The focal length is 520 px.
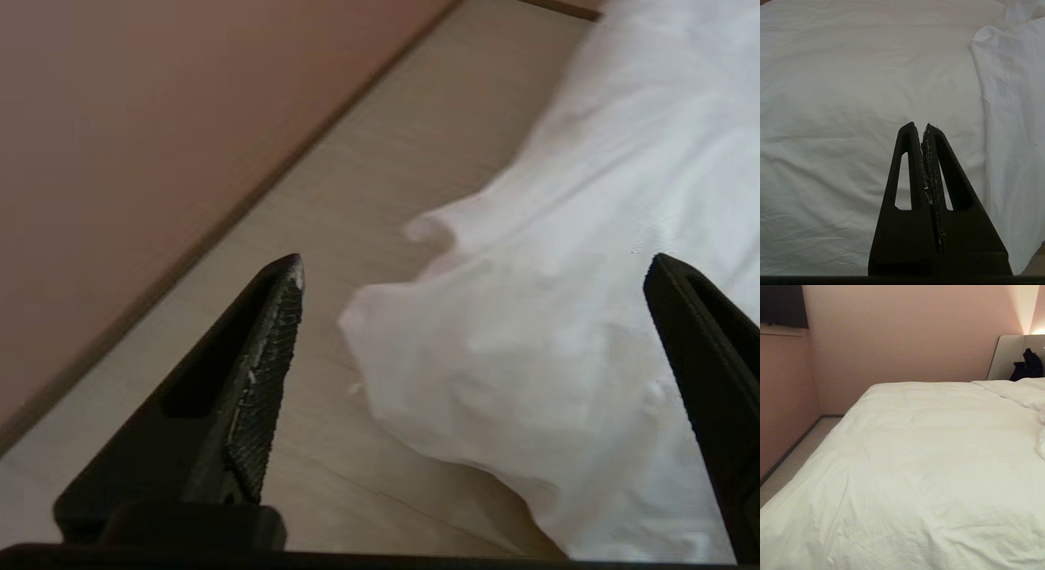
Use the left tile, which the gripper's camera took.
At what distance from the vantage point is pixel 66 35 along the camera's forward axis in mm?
736

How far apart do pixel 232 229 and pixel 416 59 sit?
1026mm

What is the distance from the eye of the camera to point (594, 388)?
0.502 m

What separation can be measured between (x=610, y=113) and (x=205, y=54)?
2.481 ft

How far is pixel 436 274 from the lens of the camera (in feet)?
1.783

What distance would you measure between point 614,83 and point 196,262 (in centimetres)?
91.2

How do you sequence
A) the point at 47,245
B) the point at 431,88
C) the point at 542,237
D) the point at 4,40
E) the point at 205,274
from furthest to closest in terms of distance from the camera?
the point at 431,88 > the point at 205,274 > the point at 47,245 > the point at 4,40 > the point at 542,237

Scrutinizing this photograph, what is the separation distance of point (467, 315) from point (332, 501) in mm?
489

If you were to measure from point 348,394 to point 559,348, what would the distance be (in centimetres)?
55.4

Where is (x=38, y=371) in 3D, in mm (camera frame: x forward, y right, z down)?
(895, -556, 142)

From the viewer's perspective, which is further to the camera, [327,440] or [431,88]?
[431,88]

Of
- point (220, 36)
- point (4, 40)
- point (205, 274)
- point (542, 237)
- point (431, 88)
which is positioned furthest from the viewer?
point (431, 88)

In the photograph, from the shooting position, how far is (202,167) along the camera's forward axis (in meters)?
1.089

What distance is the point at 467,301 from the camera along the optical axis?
1.754 ft

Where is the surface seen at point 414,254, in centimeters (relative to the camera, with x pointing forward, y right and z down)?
(121.2, 8.5, -7.2)

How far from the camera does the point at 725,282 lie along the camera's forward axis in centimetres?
43.8

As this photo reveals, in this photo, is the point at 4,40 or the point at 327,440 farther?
the point at 327,440

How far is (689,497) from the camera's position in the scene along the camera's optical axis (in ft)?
1.625

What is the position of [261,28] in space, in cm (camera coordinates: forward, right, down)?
(110.5, -24.3, -53.4)

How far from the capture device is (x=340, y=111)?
1.552 meters

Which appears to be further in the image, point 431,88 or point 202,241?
point 431,88

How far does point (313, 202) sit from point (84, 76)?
0.605m

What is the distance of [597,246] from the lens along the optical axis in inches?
18.83
